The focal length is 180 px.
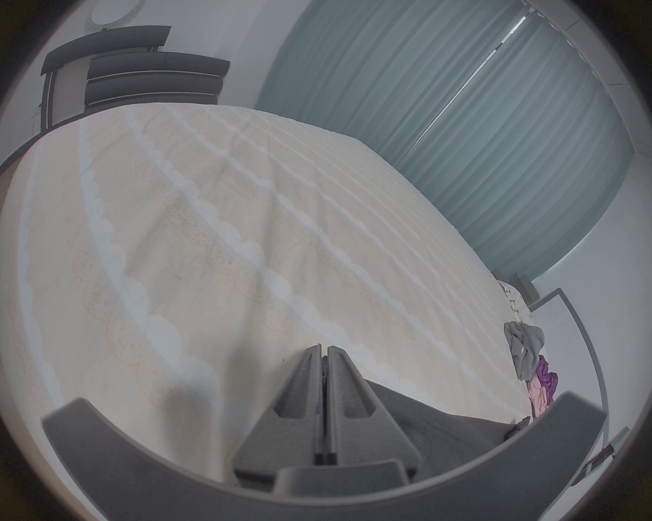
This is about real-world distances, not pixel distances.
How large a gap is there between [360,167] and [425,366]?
0.505 m

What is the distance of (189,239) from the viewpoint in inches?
4.09

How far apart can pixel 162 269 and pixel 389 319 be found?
0.617 ft

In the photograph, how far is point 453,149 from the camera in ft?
3.327

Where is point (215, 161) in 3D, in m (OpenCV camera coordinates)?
(-0.126, -0.115, 0.167)

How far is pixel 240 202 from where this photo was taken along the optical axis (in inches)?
5.86

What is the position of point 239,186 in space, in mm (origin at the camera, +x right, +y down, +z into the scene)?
(-87, -76, 161)

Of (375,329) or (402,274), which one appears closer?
(375,329)

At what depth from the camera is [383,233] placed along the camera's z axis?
26.7cm

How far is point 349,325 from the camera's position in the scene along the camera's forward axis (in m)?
0.135

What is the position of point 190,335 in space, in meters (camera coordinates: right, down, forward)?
(-0.071, 0.040, 0.075)

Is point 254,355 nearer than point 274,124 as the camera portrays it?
Yes

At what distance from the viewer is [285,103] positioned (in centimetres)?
147.0

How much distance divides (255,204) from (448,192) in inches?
60.90

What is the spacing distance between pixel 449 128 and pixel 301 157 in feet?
4.676

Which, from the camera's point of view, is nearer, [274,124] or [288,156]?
[288,156]

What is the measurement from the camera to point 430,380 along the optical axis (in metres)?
0.141

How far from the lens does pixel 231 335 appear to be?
0.288 ft

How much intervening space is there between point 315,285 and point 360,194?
24.1 cm

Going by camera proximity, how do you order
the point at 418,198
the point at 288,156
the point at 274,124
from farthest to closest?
1. the point at 418,198
2. the point at 274,124
3. the point at 288,156

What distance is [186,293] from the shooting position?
86mm

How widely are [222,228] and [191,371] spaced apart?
9.9cm

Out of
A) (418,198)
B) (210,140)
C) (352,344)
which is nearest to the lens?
(352,344)
